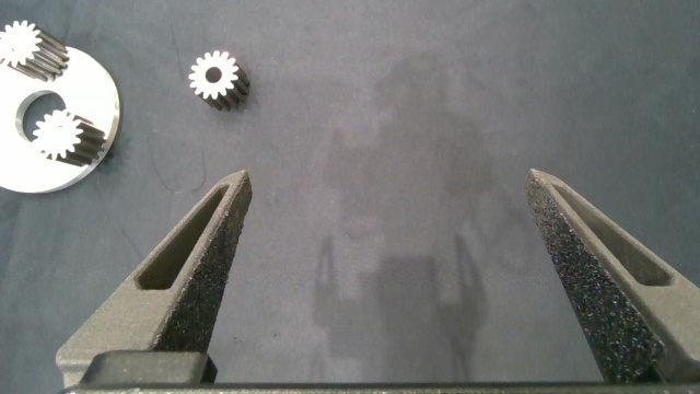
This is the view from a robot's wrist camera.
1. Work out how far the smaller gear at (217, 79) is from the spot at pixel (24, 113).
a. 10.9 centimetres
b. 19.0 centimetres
b. 19.0 centimetres
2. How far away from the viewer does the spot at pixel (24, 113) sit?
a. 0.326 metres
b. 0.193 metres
a. 0.326 metres
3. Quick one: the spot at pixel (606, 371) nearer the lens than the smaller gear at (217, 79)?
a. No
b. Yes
b. Yes
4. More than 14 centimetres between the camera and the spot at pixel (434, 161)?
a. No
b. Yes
b. Yes
